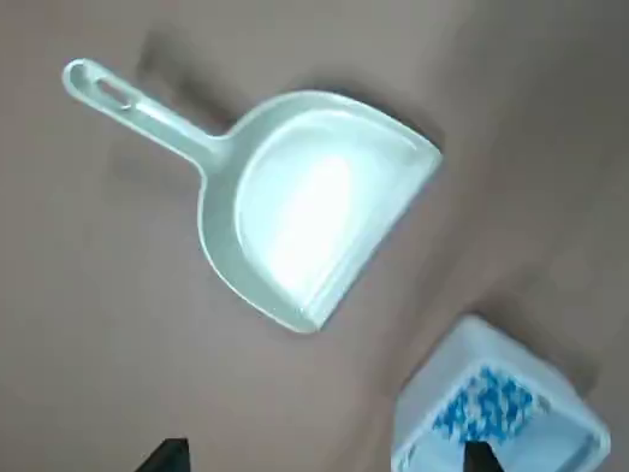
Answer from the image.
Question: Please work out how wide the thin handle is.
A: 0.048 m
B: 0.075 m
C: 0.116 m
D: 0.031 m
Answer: D: 0.031 m

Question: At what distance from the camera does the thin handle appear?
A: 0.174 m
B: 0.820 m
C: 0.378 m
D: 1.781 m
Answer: C: 0.378 m

